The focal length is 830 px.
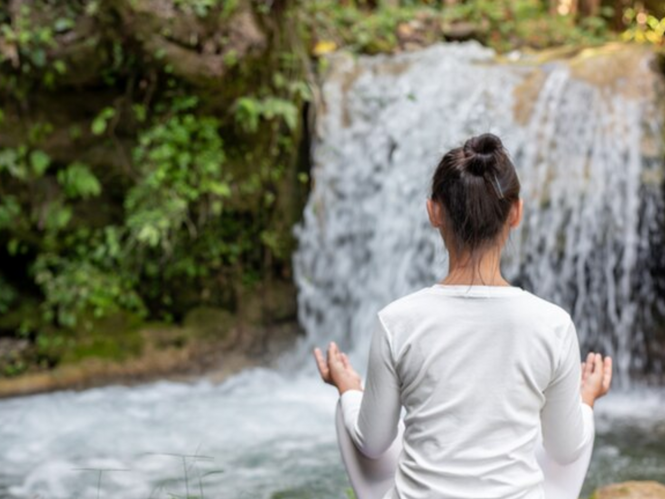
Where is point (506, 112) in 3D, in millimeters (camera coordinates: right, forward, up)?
(1733, 8310, 1364)

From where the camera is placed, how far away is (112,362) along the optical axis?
7.71m

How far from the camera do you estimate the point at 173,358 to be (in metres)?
7.98

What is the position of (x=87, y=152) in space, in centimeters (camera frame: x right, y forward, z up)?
(-227, 759, 90)

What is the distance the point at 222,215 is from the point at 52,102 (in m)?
1.93

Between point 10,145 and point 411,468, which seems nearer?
point 411,468

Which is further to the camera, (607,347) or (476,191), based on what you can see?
(607,347)

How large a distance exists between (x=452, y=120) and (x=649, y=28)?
7.72 metres

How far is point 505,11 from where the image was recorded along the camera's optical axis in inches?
511

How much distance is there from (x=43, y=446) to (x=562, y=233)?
499cm

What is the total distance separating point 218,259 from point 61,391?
198 centimetres

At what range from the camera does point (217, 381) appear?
7.87 metres

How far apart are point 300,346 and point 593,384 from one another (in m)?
6.27

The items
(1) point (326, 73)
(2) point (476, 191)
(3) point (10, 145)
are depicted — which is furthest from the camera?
(1) point (326, 73)

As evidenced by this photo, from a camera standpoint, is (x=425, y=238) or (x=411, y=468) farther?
(x=425, y=238)

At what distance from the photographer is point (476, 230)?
2.21m

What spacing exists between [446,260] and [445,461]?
0.56 metres

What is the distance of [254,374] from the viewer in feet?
26.7

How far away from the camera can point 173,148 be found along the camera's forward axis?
296 inches

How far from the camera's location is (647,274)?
8.05 meters

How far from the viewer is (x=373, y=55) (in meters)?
10.0

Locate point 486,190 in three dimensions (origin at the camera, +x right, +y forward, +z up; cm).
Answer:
(40, 216, 15)

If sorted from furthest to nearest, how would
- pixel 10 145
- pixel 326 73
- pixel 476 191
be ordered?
pixel 326 73 → pixel 10 145 → pixel 476 191
